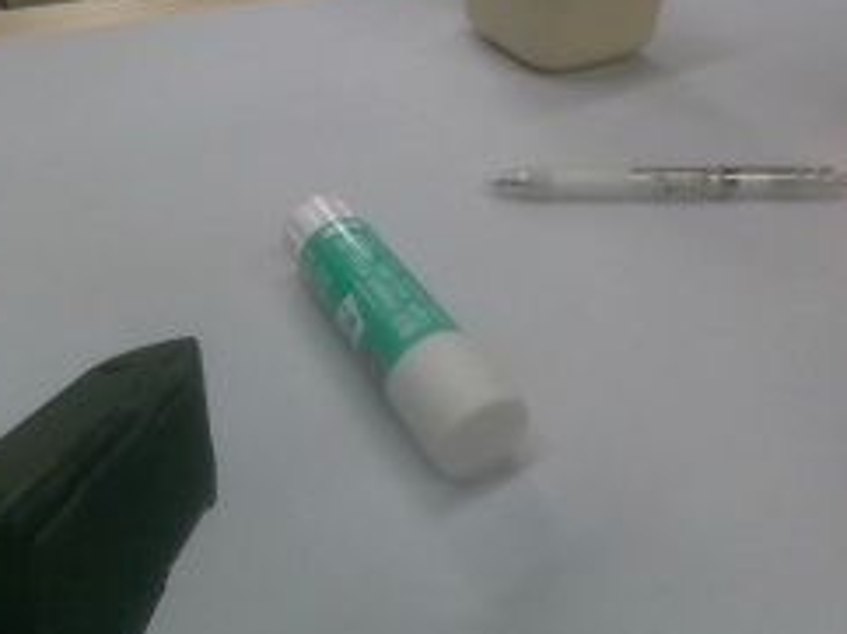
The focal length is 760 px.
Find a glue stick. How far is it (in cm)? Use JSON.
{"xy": [456, 401], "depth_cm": 17.4}
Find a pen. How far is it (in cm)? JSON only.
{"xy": [722, 180], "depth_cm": 29.0}
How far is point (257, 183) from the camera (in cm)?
27.9
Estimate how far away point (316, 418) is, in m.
0.198
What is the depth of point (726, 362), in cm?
22.6
